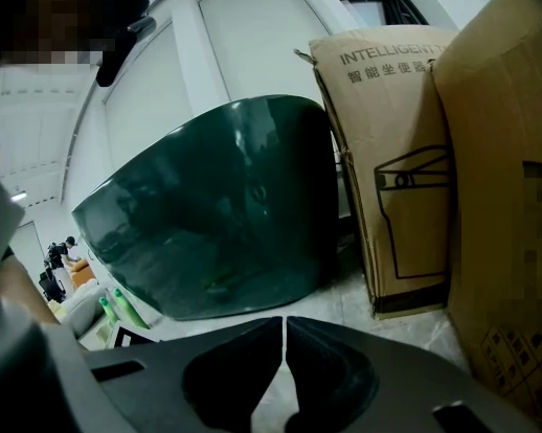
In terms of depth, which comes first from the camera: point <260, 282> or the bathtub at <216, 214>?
bathtub at <216, 214>
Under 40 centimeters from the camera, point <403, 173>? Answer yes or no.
Yes.
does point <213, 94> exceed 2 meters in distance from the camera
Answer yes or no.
No.
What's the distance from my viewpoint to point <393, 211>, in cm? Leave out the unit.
20.2
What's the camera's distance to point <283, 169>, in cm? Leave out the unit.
30.3
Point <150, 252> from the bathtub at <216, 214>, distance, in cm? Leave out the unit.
23.4
